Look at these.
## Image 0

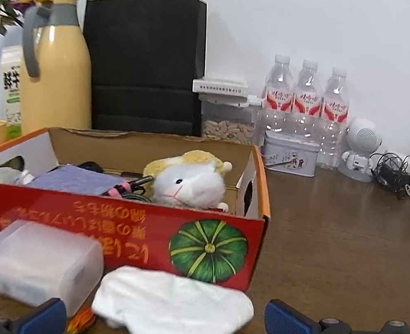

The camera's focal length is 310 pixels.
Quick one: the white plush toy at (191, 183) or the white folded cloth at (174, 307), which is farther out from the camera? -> The white plush toy.
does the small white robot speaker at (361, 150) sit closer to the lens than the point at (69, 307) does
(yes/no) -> No.
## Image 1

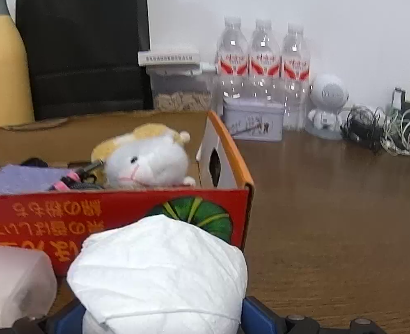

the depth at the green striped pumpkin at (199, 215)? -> 173 millimeters.
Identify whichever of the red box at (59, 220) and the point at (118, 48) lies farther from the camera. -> The point at (118, 48).
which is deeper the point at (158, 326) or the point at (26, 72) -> The point at (26, 72).
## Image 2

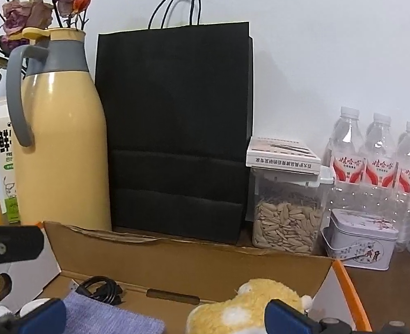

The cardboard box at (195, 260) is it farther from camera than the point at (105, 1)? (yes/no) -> No.
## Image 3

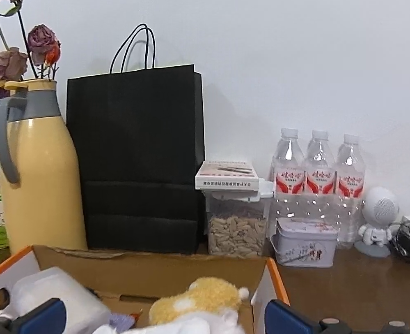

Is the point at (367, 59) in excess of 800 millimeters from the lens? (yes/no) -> No.
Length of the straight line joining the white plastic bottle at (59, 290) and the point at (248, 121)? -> 468 millimeters.
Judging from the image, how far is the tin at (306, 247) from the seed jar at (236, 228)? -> 123 millimeters.
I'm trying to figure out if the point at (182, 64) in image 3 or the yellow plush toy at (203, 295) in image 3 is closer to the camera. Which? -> The yellow plush toy at (203, 295) in image 3.
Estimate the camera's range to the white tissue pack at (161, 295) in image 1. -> 103 millimeters.
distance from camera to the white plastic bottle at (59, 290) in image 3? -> 245 millimeters.
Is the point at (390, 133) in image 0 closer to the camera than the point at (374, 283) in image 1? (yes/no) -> No.
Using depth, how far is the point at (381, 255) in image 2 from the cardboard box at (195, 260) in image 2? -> 294 millimeters.
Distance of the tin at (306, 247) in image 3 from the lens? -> 478 millimeters.
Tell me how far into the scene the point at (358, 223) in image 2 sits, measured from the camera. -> 399 millimeters.
